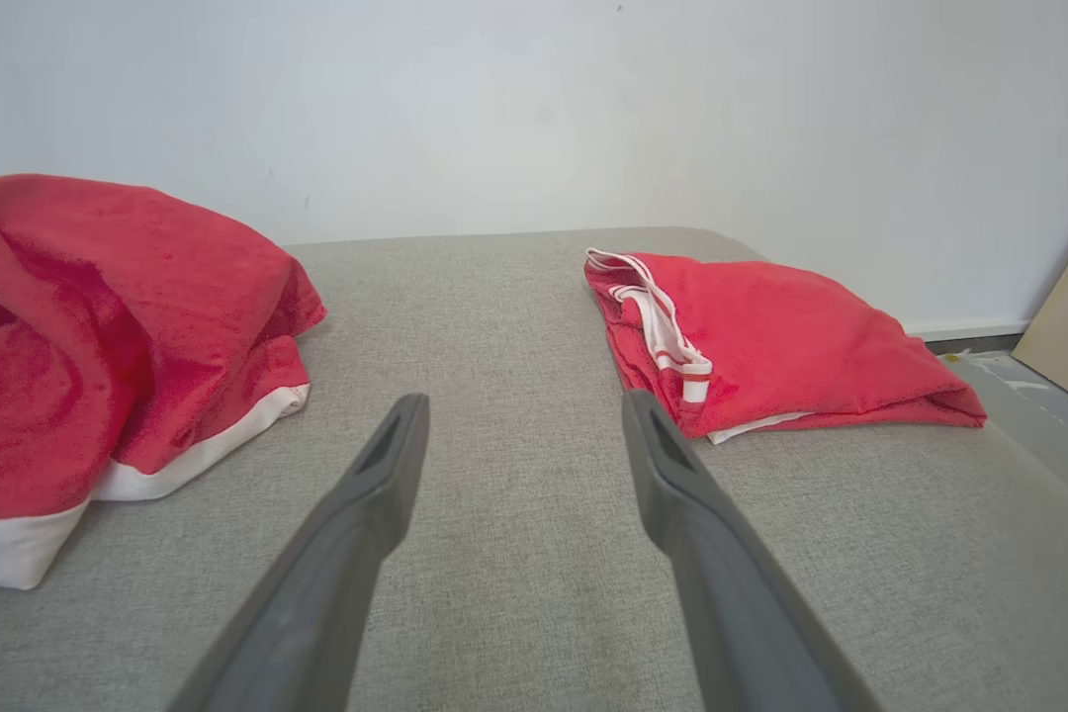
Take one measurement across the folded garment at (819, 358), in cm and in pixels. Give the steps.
Actual size ≈ 19.1 cm
Edges: (609, 342), (946, 368)
Size in pixels = sqrt((946 - 609)^2 + (368 - 342)^2) = 338 px
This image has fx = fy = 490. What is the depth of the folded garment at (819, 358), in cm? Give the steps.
Depth = focal length * actual size / size in pixels = 490 * 19.1 / 338 = 27.7 cm
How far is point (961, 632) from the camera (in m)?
0.18
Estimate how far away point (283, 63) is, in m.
0.51
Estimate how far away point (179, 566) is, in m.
0.19
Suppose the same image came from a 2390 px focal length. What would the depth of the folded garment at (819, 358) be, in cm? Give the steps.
Depth = focal length * actual size / size in pixels = 2390 * 19.1 / 338 = 135.1 cm
